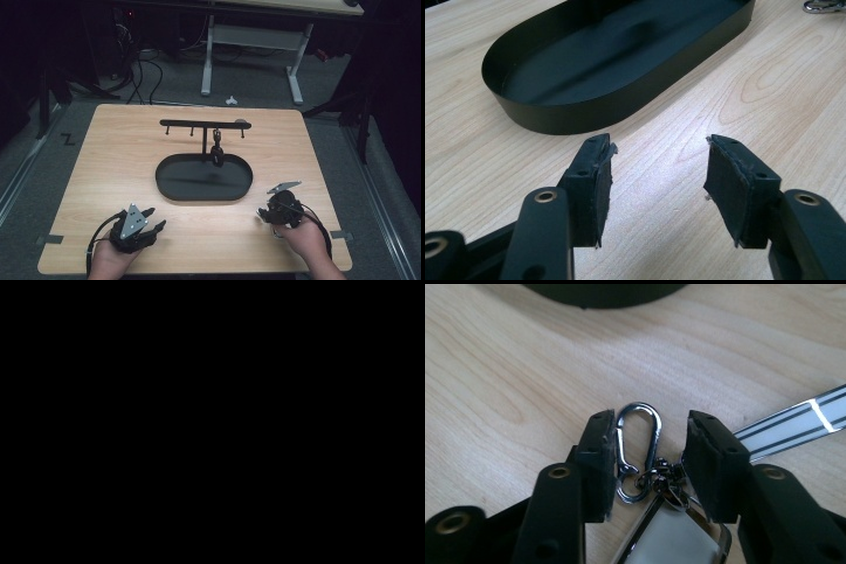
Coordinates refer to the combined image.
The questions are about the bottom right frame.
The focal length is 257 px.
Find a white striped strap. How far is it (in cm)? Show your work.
Position in the image: (805, 423)
Opposite edges: (798, 403), (813, 439)
Span in pixels = √((813 - 798)² + (439 - 403)²) = 39 px
Physical span ≈ 1.9 cm
Depth = focal length × physical span / span in pixels = 257 × 1.9 / 39 = 12.5 cm
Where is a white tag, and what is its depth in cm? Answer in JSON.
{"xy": [670, 534], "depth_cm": 11.0}
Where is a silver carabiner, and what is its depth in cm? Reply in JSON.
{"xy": [638, 443], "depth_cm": 12.2}
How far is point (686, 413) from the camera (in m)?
0.125
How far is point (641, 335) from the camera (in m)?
0.133
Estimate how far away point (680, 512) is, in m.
0.112
